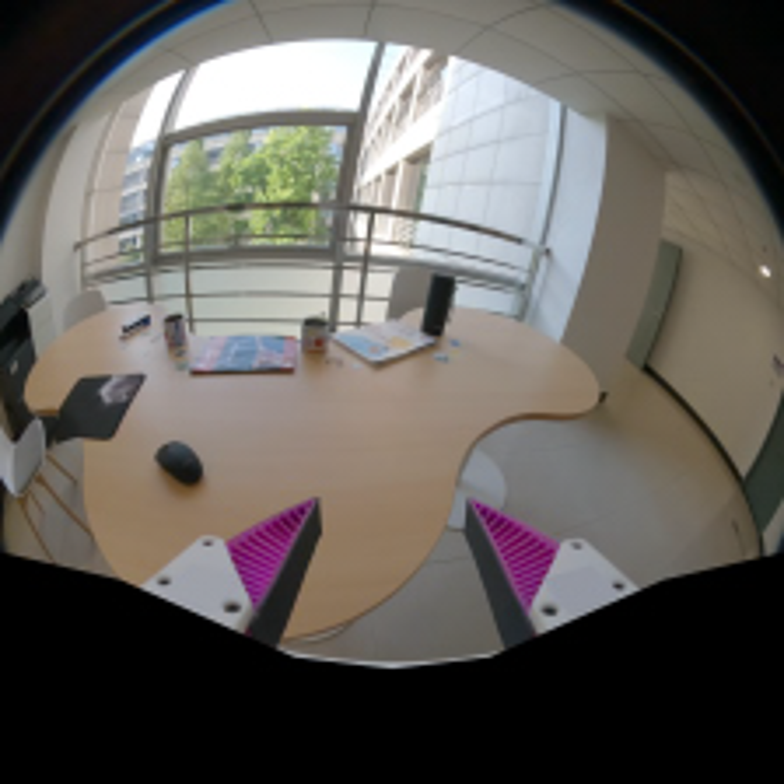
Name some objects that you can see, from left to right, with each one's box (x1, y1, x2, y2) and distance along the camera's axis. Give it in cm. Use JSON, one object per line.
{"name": "black computer mouse", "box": [154, 441, 203, 483], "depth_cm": 38.9}
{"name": "colorful magazine", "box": [189, 336, 298, 374], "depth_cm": 70.9}
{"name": "white mug", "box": [301, 318, 329, 354], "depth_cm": 76.6}
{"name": "colorful magazine", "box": [332, 322, 434, 364], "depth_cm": 89.6}
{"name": "white chair", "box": [385, 266, 430, 318], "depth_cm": 168.1}
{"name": "dark cup", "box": [420, 273, 455, 336], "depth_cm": 94.2}
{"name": "white chair", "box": [448, 448, 508, 532], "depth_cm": 142.7}

